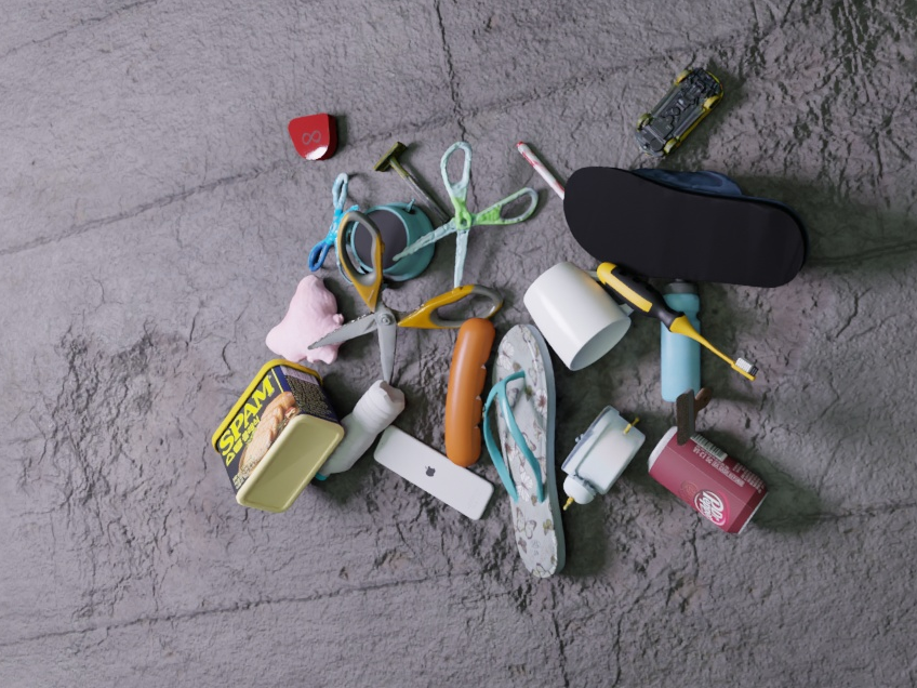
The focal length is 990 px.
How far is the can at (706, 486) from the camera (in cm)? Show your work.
Edge pixels: (656, 445), (753, 515)
Actual span parallel to the image plane ≈ 12.0 cm
Apparent span = √((753 − 656)² + (515 − 445)²) = 120 px
Depth = focal length × actual span / apparent span = 990 × 12.0 / 120 = 99.0 cm
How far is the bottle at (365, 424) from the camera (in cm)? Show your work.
Edge pixels: (396, 387), (316, 478)
Actual span parallel to the image plane ≈ 13.7 cm
Apparent span = √((396 − 316)² + (478 − 387)²) = 121 px
Depth = focal length × actual span / apparent span = 990 × 13.7 / 121 = 112.1 cm
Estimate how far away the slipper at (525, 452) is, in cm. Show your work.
Edge pixels: (519, 324), (534, 576)
Actual span parallel to the image plane ≈ 26.5 cm
Apparent span = √((534 − 519)² + (576 − 324)²) = 252 px
Depth = focal length × actual span / apparent span = 990 × 26.5 / 252 = 104.1 cm
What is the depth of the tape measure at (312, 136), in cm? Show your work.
Edge pixels: (288, 134), (337, 134)
Actual span parallel to the image plane ≈ 5.7 cm
Apparent span = 337 − 288 = 49 px
Depth = focal length × actual span / apparent span = 990 × 5.7 / 49 = 115.2 cm
